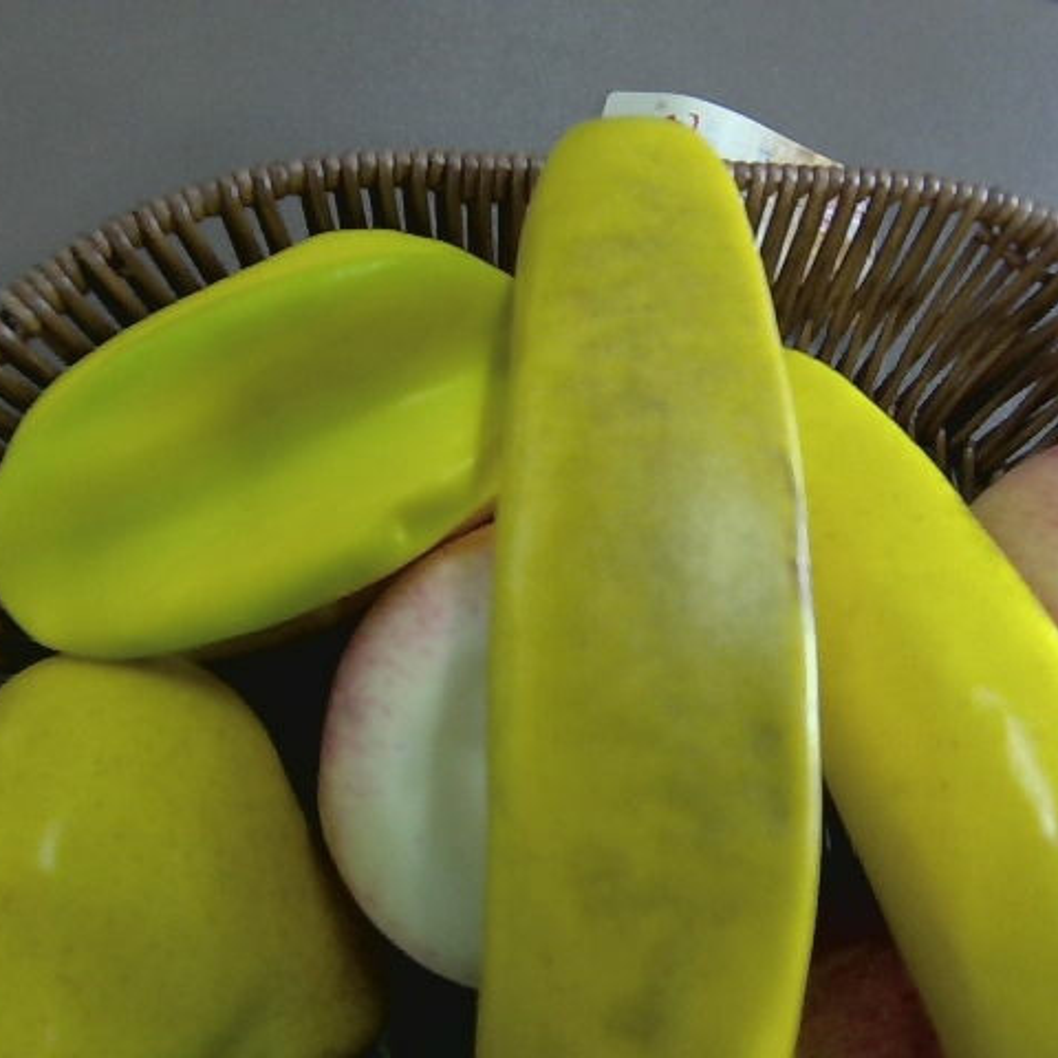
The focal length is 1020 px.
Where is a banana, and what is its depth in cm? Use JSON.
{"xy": [655, 728], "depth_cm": 10.7}
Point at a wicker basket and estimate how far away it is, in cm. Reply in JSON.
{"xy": [988, 318], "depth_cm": 22.0}
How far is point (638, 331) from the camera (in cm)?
12.1
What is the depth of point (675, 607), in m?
0.109
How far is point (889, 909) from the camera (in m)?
0.147
